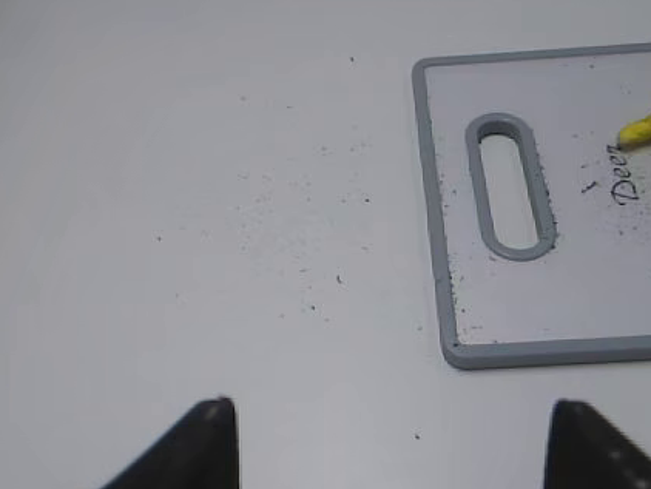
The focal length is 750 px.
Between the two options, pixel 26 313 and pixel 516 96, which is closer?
pixel 26 313

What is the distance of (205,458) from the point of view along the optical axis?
10.9cm

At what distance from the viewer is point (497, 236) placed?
0.409m

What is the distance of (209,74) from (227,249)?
0.492 feet

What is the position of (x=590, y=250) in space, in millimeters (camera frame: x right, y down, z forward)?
(141, 3, 394)

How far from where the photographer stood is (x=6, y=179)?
1.560ft

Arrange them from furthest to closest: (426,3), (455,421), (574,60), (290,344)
(426,3), (574,60), (290,344), (455,421)

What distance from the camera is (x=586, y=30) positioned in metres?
0.511

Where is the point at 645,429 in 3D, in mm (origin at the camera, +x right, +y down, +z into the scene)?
(147, 85, 340)

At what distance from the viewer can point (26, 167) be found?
480 mm

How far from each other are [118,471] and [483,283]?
0.313 metres

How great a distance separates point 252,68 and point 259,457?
275 millimetres

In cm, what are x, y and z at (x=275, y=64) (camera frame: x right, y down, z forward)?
(-3.4, -12.2, 52.0)

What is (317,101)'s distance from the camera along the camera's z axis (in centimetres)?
49.4

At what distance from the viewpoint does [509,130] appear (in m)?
0.457

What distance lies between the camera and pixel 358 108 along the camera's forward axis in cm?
48.5

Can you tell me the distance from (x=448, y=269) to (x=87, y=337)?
0.190 metres

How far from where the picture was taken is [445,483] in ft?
1.095

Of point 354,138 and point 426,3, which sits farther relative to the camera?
point 426,3

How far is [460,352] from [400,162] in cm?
13.8

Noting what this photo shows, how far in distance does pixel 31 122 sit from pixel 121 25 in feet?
0.345

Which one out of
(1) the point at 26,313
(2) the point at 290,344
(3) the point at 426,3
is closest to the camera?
(2) the point at 290,344
